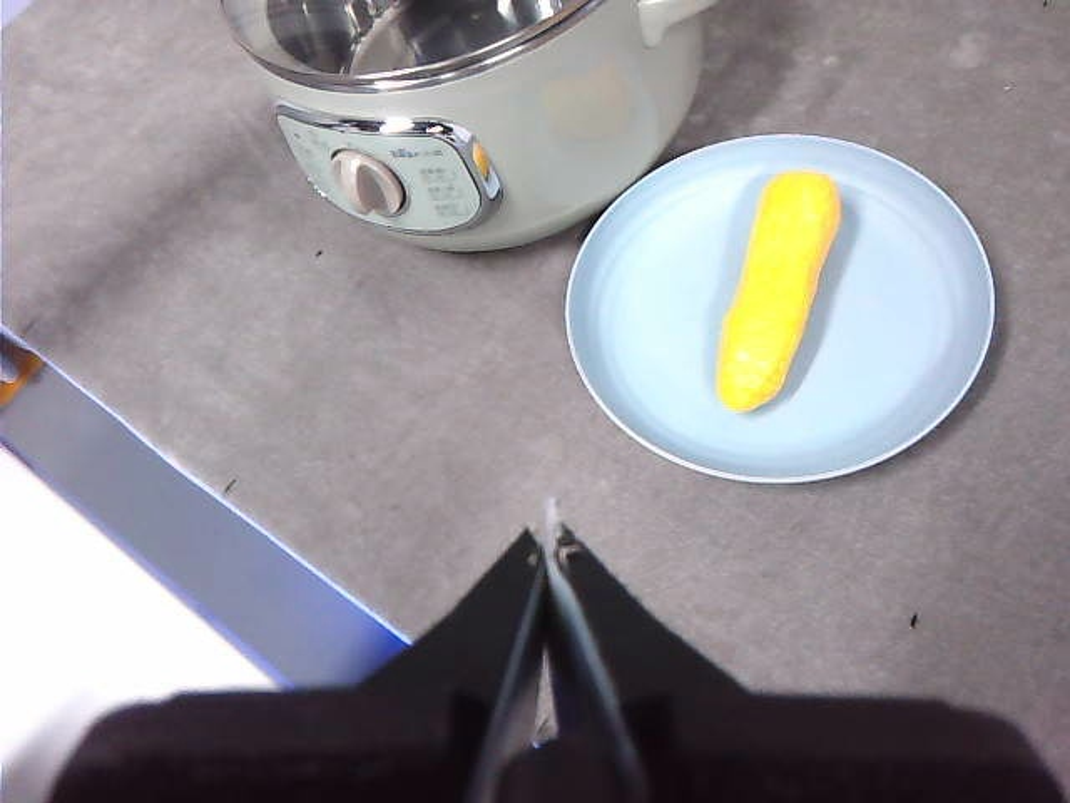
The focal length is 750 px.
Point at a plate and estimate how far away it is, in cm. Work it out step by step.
Position in the image: (893, 347)
Opposite edges: (567, 308), (993, 308)
Span in the image = 993 − 567 = 426 px
Real span ≈ 19.8 cm
Distance = focal length × real span ÷ span in the image = 750 × 19.8 ÷ 426 = 34.9 cm
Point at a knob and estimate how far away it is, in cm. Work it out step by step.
Position in the image: (370, 184)
Opposite edges: (344, 151), (392, 215)
Span in the image = √((392 − 344)² + (215 − 151)²) = 80 px
Real span ≈ 3.8 cm
Distance = focal length × real span ÷ span in the image = 750 × 3.8 ÷ 80 = 35.6 cm
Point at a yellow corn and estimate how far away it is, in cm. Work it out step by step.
Position in the image: (796, 221)
Opposite edges: (739, 409), (811, 172)
Span in the image = √((811 − 739)² + (409 − 172)²) = 248 px
Real span ≈ 12.6 cm
Distance = focal length × real span ÷ span in the image = 750 × 12.6 ÷ 248 = 38.1 cm
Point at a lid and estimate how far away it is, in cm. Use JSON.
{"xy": [355, 46], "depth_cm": 44.2}
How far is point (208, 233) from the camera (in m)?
0.51
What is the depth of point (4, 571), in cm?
42.7
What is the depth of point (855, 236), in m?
0.39
